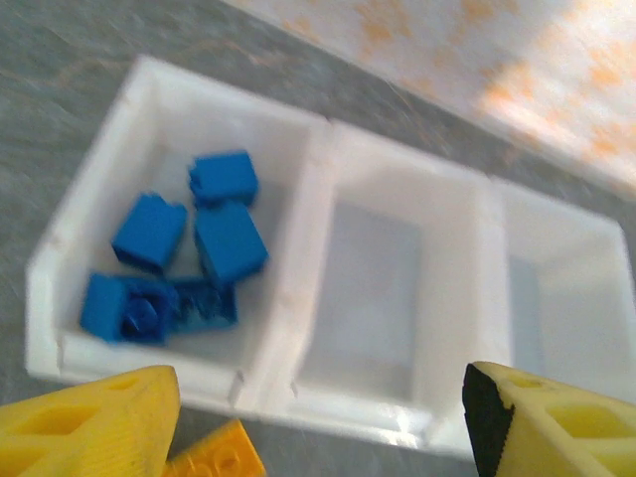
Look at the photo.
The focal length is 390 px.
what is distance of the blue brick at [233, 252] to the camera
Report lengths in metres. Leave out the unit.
0.222
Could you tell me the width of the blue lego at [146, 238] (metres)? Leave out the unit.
0.033
